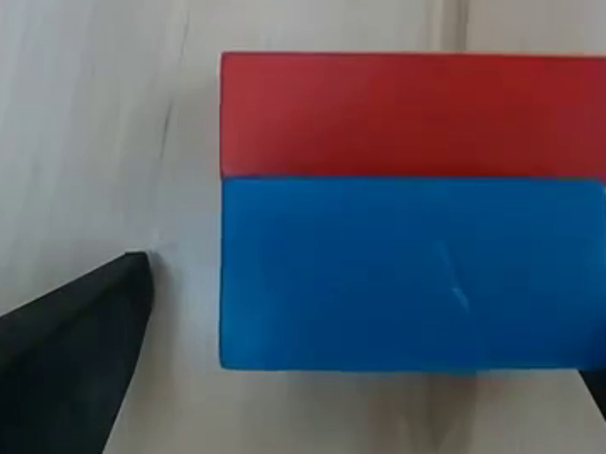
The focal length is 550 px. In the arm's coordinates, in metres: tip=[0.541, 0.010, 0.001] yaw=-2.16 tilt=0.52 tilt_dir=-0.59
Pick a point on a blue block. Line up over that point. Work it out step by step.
Blue block: pixel (416, 274)
Spot straight below the gripper: (364, 281)
Offset right in the image ≈ 0.006 m
Offset up in the image ≈ 0.002 m
Image right, in the arm's axes = (cos(yaw), sin(yaw)) = (cos(-2.16), sin(-2.16)) = (-0.556, -0.831)
Image up, in the arm's axes = (-sin(yaw), cos(yaw)) = (0.831, -0.556)
Move = offset right · image right + offset up · image up = 0.006 · (-0.556, -0.831) + 0.002 · (0.831, -0.556) = (-0.002, -0.006) m
Target = tip + move = (0.541, 0.010) + (-0.002, -0.006) = (0.539, 0.004) m
Distance to move = √((-0.002)² + (-0.006)²) = 0.006 m
Lined up before moving (within 0.02 m)? 0.006 < 0.02, so yes
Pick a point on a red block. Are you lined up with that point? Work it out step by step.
Red block: pixel (422, 115)
Spot straight below the gripper: (364, 281)
Offset right in the image ≈ 0.009 m
Offset up in the image ≈ 0.029 m
Image right, in the arm's axes = (cos(yaw), sin(yaw)) = (cos(-2.16), sin(-2.16)) = (-0.556, -0.831)
Image up, in the arm's axes = (-sin(yaw), cos(yaw)) = (0.831, -0.556)
Move = offset right · image right + offset up · image up = 0.009 · (-0.556, -0.831) + 0.029 · (0.831, -0.556) = (0.019, -0.024) m
Target = tip + move = (0.541, 0.010) + (0.019, -0.024) = (0.560, -0.014) m
Distance to move = √(0.019² + (-0.024)²) = 0.031 m
Lined up (within 0.02 m)? 0.031 ≥ 0.02, so no
